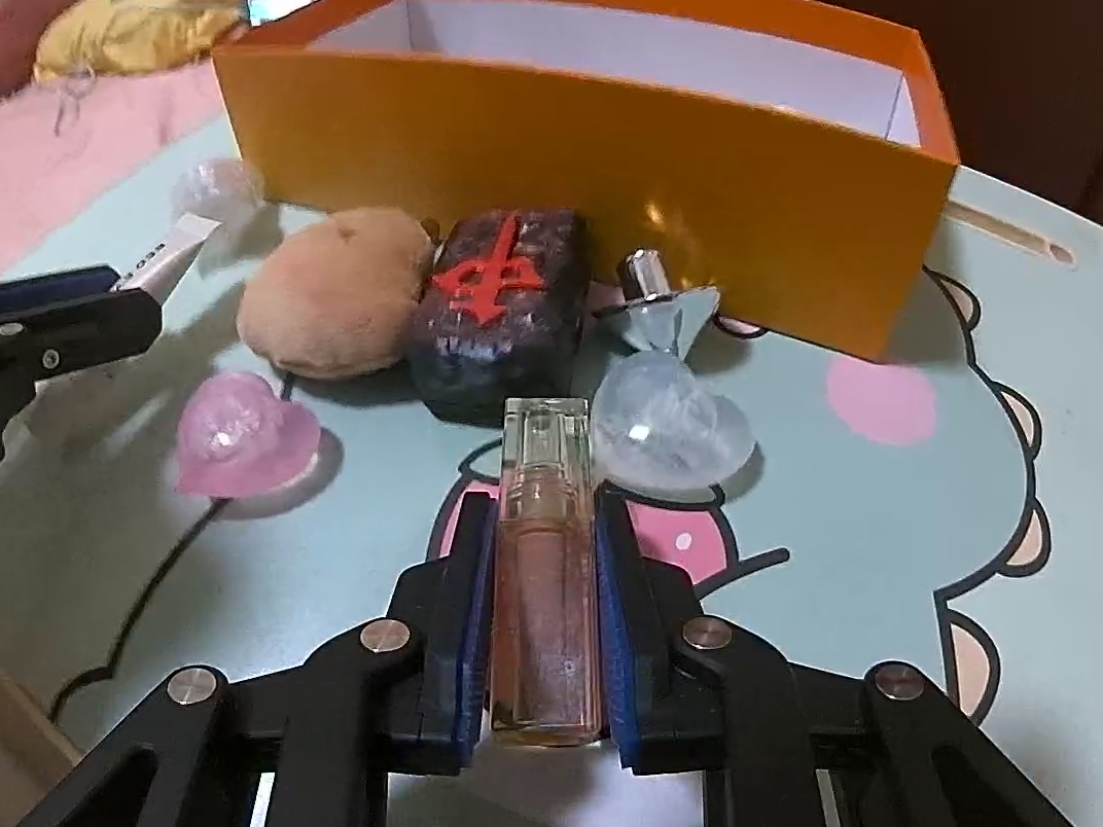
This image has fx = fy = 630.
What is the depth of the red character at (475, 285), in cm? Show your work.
Actual size ≈ 2.1 cm
Edges: (448, 304), (519, 255)
Size in pixels = √((519 - 448)² + (304 - 255)²) = 86 px
Distance from the camera = focal length · actual size / size in pixels = 630 · 2.1 / 86 = 15.4 cm
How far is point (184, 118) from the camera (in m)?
0.539
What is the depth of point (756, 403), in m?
0.159
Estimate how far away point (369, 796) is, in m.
0.051
